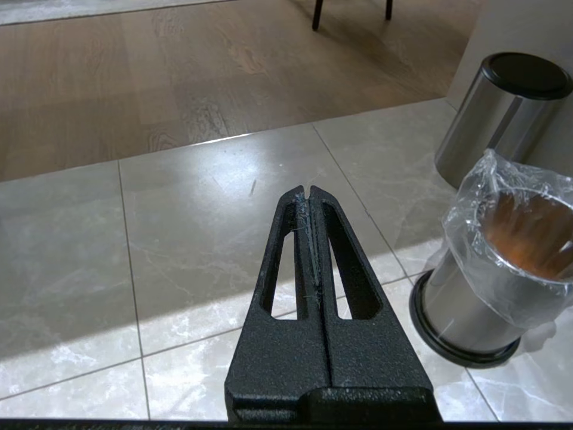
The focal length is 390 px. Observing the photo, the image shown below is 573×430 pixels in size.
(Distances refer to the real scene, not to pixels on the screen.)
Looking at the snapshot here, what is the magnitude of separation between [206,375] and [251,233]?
14.29 inches

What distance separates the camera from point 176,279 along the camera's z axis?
88.3 cm

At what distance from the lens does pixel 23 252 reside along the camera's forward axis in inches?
35.63

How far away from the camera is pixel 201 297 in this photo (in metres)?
0.857

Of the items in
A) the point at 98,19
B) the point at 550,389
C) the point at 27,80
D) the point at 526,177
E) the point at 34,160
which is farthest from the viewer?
the point at 98,19

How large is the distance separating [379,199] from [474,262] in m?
0.494

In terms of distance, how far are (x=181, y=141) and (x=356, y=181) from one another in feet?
1.819

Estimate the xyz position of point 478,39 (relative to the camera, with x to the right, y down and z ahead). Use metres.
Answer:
(0.579, -0.532, 1.199)

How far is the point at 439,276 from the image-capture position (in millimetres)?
781

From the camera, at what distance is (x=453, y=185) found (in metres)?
1.098

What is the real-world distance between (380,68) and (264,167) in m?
0.747

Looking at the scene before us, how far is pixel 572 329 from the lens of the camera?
849 mm

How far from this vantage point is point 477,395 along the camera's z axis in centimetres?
75.4

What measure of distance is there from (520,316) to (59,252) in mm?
953

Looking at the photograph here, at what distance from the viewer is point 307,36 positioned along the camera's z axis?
5.651ft

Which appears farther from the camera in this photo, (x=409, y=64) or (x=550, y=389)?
(x=409, y=64)

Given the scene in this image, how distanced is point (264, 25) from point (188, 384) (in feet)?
5.254

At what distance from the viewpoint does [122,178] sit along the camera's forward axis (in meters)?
1.088

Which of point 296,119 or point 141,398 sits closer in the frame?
point 141,398

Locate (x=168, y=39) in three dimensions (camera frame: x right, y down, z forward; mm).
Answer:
(-512, -756, 1666)

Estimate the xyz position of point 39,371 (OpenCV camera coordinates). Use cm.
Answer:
(-48.0, 30.4, 73.2)

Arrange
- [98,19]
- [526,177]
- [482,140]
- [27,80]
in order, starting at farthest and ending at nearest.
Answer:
[98,19], [27,80], [482,140], [526,177]

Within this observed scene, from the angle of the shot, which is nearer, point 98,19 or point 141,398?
point 141,398
